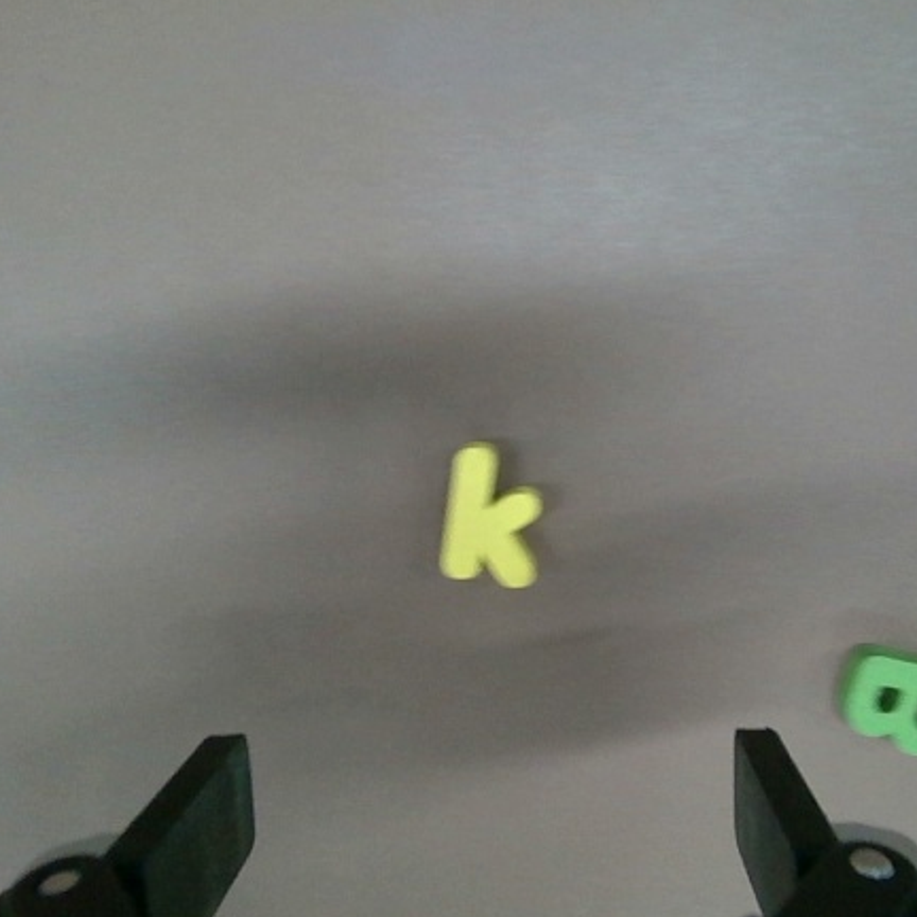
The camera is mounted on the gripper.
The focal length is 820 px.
Prompt: State whether the small green letter located at 913,701 appears left or right of the gripper.
Response: right

Prompt: How much farther forward along the gripper's pointing direction is the small green letter located at 913,701 than the fingertips (cm)? No need to be exact. Digits only.
Response: 4

